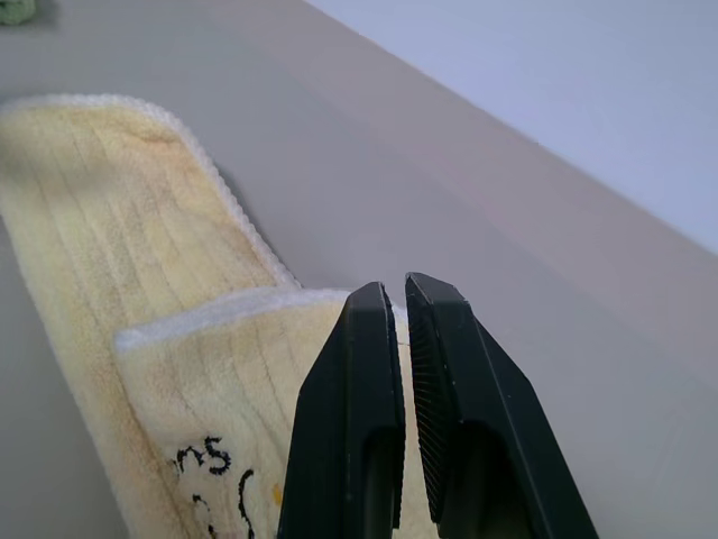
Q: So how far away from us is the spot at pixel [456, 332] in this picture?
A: 7.2cm.
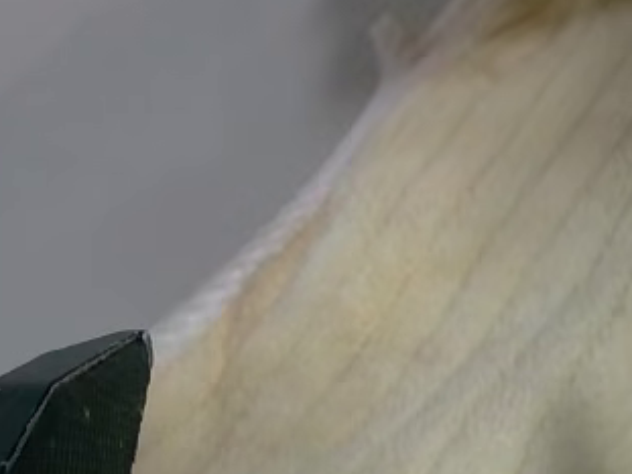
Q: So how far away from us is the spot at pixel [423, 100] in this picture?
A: 22.3cm.
